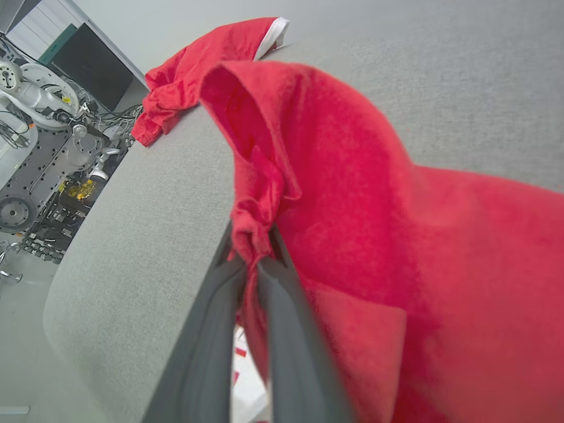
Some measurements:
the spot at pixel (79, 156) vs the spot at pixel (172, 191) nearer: the spot at pixel (172, 191)
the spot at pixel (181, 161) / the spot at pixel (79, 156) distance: 111cm
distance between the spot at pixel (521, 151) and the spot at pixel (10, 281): 316cm
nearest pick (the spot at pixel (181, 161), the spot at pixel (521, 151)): the spot at pixel (521, 151)
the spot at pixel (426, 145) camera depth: 20cm
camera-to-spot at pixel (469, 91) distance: 21cm
